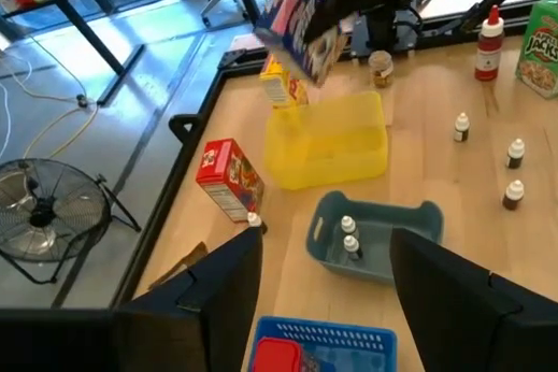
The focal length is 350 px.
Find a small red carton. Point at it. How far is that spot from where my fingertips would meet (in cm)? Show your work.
Where the fingertips would meet: pixel (325, 242), depth ≈ 11.0 cm
Small red carton: pixel (229, 180), depth ≈ 47.6 cm
Forward = object depth - fingertip depth = 47.6 - 11.0 = 36.6 cm
Right of the fingertips ≈ -9.8 cm
Down from the fingertips ≈ -2.2 cm
Distance = sqrt(forward^2 + right^2 + down^2) = sqrt(36.6^2 + (-9.8)^2 + (-2.2)^2) = 38.0 cm
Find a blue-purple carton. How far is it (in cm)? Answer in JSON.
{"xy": [308, 59], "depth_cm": 39.2}
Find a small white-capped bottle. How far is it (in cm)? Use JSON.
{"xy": [460, 134], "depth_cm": 50.8}
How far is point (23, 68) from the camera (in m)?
3.766
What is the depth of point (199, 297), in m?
0.062
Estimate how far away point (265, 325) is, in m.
0.393
